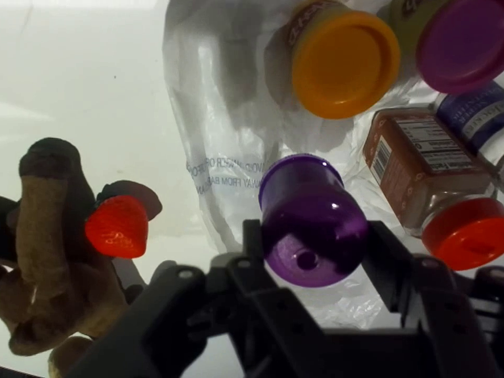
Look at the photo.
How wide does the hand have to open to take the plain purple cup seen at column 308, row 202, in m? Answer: 0.042
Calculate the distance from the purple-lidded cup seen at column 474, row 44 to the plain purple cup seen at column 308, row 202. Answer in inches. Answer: 4.5
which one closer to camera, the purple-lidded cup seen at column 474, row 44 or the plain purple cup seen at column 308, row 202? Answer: plain purple cup
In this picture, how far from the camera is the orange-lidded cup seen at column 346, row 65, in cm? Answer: 18.0
